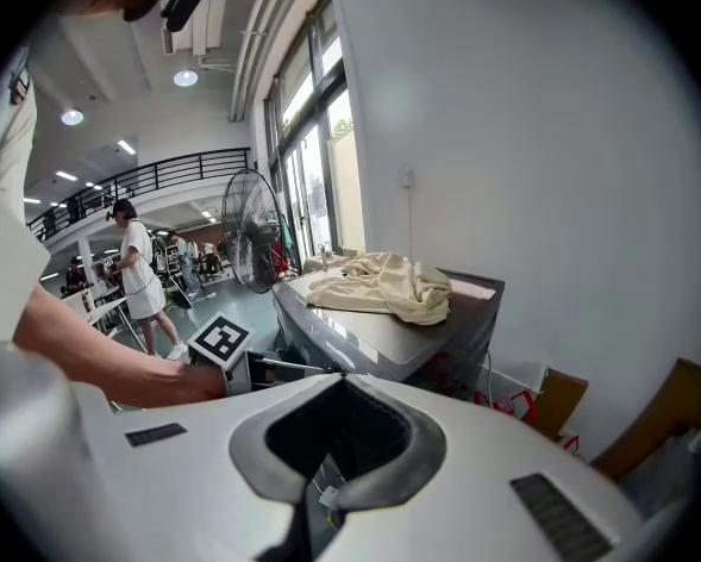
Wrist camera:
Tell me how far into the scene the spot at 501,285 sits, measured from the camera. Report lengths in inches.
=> 16.0 inches
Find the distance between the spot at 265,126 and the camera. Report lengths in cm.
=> 333.9 centimeters
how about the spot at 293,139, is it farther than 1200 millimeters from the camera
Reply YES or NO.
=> YES
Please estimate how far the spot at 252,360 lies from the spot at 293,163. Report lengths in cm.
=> 343.3 centimeters
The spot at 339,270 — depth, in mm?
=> 709 millimeters
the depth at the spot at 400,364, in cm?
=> 21.7 centimeters
